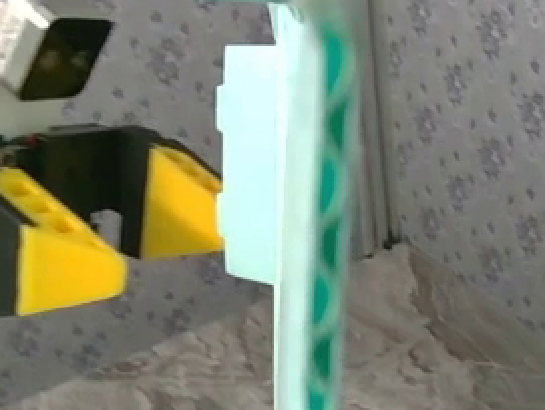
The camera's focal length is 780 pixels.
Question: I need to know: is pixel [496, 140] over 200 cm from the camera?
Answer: No.

